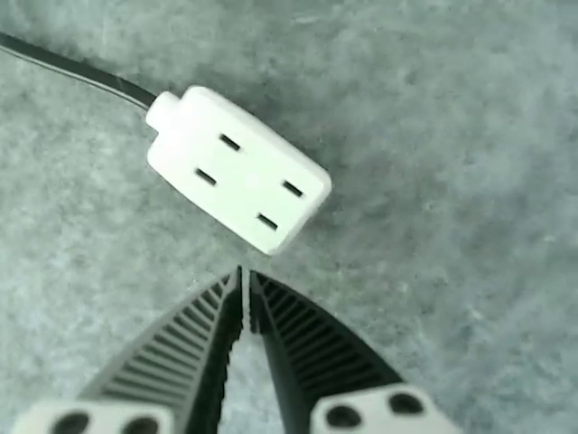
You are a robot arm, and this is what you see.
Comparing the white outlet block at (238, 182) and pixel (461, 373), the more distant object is pixel (461, 373).
